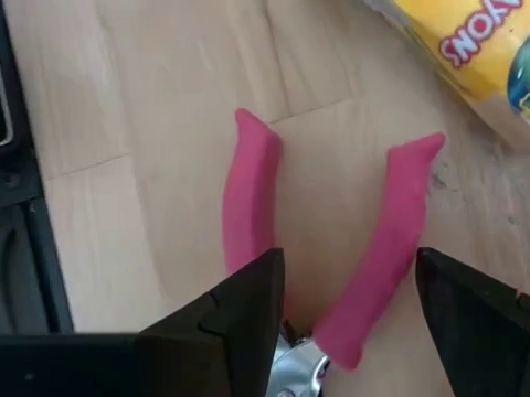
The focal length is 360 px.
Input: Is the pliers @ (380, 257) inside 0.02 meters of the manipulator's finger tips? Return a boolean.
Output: true
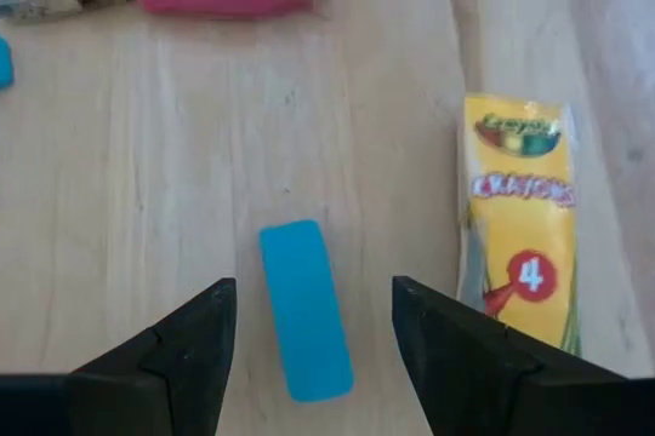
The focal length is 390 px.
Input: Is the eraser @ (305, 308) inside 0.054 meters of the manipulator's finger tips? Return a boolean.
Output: true
